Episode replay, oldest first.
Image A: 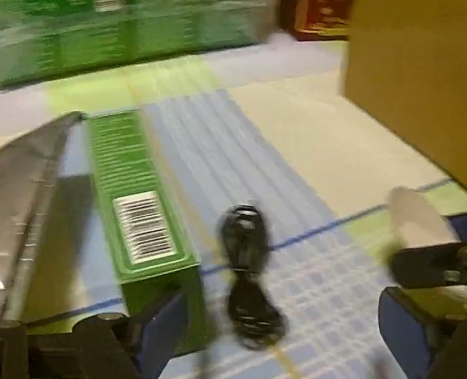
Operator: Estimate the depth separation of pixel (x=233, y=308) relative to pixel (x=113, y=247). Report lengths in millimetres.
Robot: 35 mm
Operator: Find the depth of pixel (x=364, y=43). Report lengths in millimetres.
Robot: 343 mm
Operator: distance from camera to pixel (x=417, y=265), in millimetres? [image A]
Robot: 187 mm
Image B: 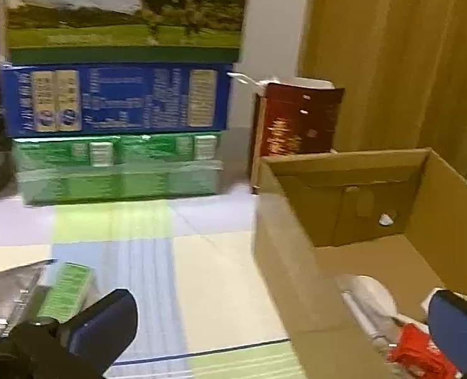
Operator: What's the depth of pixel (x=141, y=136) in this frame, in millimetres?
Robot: 563 mm
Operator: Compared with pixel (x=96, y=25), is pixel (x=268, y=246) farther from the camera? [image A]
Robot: no
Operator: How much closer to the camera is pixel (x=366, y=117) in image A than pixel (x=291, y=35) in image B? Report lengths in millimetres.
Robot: 454 mm
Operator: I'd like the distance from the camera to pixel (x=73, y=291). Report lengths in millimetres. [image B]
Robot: 392 mm
